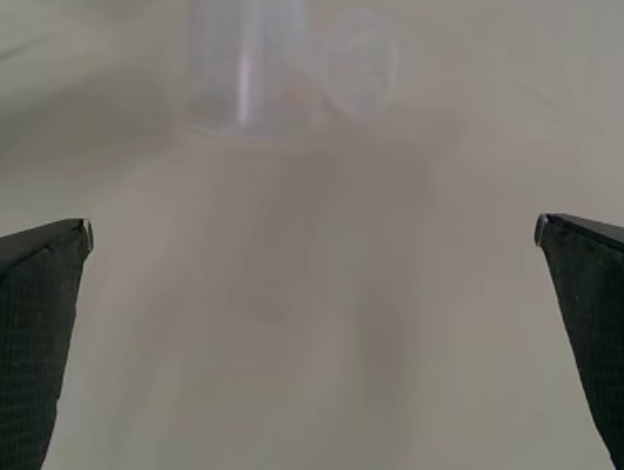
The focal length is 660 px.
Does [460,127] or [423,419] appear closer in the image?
[423,419]

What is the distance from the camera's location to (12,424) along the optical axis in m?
0.07

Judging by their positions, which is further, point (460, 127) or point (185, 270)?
point (460, 127)

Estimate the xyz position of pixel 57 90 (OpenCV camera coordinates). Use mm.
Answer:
(-146, -83, 367)

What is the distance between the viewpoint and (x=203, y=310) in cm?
24.2

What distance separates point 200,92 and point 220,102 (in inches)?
0.51

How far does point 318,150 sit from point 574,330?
0.808 feet

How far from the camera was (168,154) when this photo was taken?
0.32 meters

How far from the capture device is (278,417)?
207mm

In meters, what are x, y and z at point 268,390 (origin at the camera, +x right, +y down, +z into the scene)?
(-0.014, 0.050, 0.215)

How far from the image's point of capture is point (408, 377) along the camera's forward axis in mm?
220

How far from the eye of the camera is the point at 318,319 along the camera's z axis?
9.50 inches

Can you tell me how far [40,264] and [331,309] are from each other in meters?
0.17

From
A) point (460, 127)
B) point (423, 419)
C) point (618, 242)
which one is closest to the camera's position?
point (618, 242)

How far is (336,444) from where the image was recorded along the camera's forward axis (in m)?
0.20

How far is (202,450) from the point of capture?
198 millimetres

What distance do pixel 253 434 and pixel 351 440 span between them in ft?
0.10
